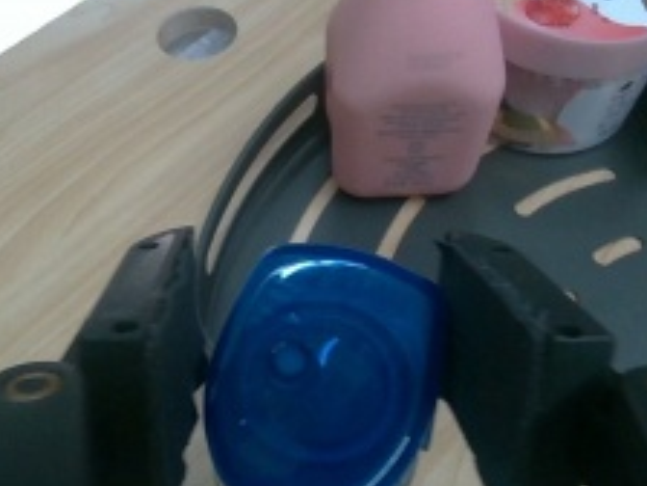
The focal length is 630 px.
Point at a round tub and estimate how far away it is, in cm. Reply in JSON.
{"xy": [579, 44], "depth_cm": 25.8}
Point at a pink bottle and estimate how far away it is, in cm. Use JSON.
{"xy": [405, 88], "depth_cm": 24.1}
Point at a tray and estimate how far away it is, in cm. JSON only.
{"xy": [645, 290], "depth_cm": 27.1}
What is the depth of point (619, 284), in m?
0.274
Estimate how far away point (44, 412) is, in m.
0.066
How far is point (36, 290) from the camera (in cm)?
29.4
